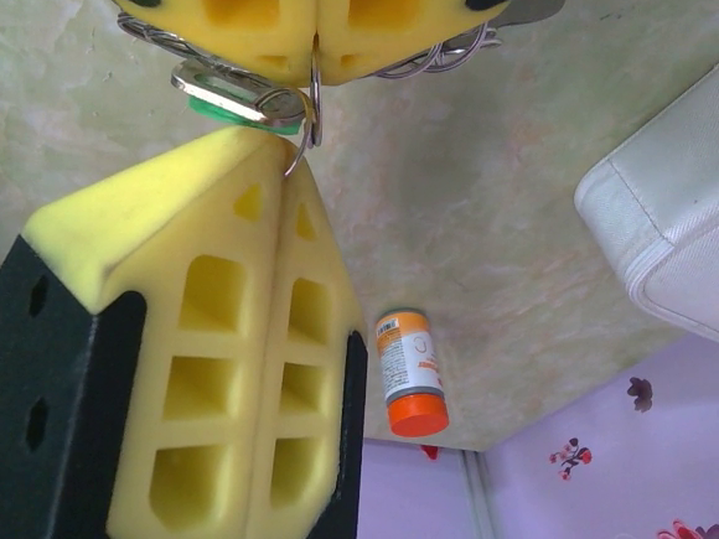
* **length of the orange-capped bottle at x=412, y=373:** 11.5 cm.
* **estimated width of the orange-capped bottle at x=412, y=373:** 5.1 cm.
